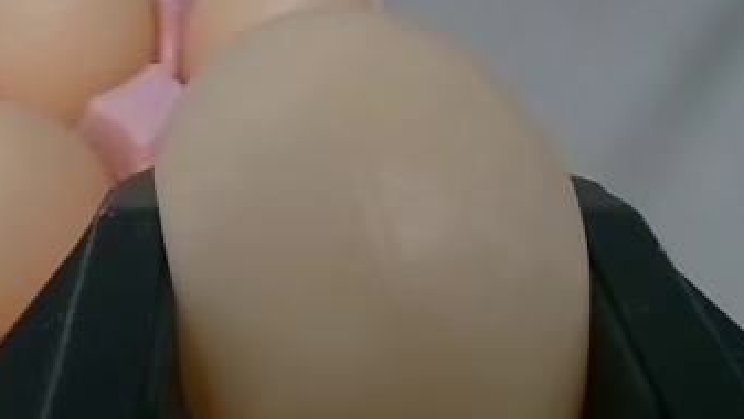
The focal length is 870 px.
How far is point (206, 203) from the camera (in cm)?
7.3
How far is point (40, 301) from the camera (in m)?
0.072
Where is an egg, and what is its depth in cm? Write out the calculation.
Location: (376, 230)
Endpoints: (180, 306), (584, 249)
Size in pixels = sqrt((584 - 180)^2 + (306 - 249)^2) = 408 px
Real size: about 3.4 cm
Depth = focal length * real size / size in pixels = 870 * 3.4 / 408 = 7.2 cm
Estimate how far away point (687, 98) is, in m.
0.200
